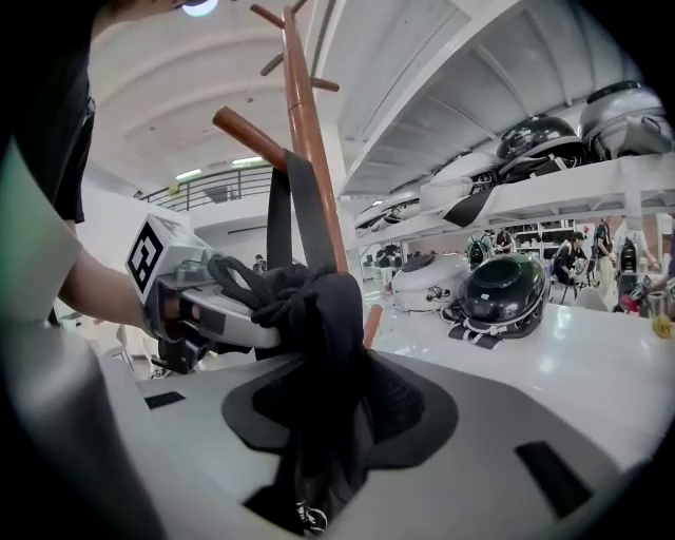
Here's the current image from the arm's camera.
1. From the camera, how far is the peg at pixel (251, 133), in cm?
The depth is 10.1 centimetres.
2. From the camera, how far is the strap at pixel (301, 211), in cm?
The depth is 11.2 centimetres.
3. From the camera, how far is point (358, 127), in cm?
The depth is 160.4 centimetres.
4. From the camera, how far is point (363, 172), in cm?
The depth is 90.1 centimetres.
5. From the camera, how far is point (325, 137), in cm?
The depth is 130.8 centimetres.
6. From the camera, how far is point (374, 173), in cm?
The depth is 94.2 centimetres.
